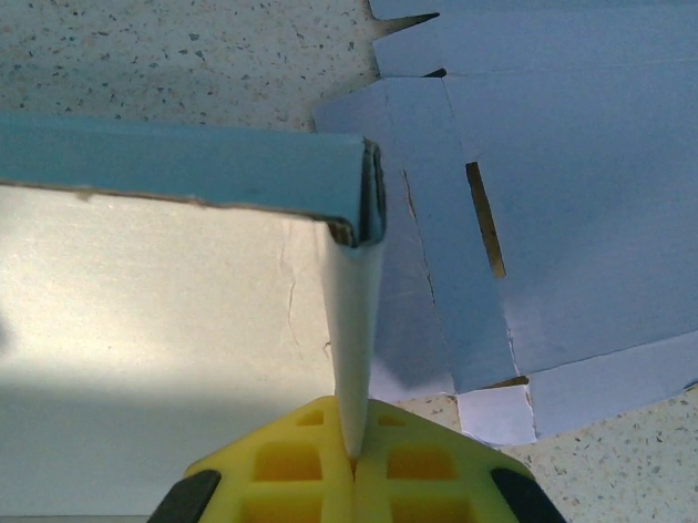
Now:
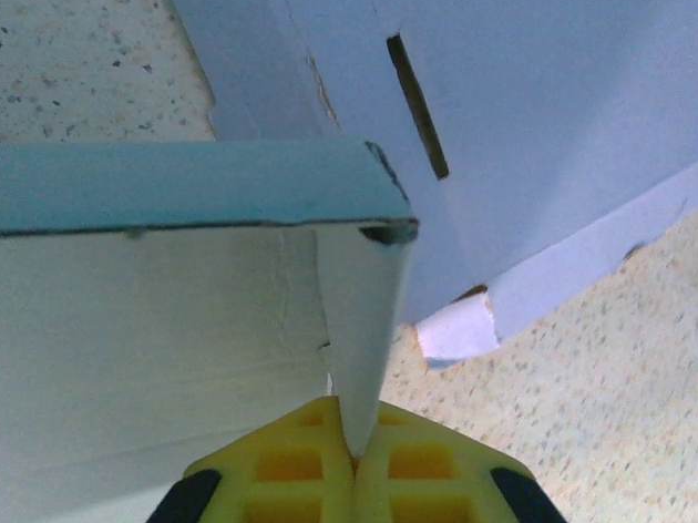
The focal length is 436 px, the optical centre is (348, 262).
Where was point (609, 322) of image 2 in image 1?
[665, 453]
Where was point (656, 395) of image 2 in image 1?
out of view
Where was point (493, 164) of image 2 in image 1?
[547, 274]
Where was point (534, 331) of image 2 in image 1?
[578, 439]
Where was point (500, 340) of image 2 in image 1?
[538, 435]
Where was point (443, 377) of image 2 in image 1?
hidden
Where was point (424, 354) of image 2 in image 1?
[463, 430]
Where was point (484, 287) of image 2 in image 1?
[526, 379]
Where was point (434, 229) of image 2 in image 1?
[485, 318]
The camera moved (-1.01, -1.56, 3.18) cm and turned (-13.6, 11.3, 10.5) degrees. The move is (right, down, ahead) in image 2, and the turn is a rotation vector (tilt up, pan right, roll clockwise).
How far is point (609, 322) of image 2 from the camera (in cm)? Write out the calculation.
Match in image 1: (665, 453)
Lens distortion: small
Corrected for the turn = (665, 453) rotated by (13.6, -11.3, -10.5) degrees = (552, 283)
Shift in x = 552 - 609 = -57 px
Pixels from centre = 552 - 348 = 204 px
Depth = (focal length × move right - pixels from centre × move ahead) / shift = (436 × (-1.01) - 204 × 3.18) / (-57) = (-440.36 - 648.72) / (-57) = -1089.08 / (-57) = 19.1 cm
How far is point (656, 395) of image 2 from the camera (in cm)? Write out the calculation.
Match in image 1: out of view, so can't triangulate
Estimated depth ≈ 20.2 cm
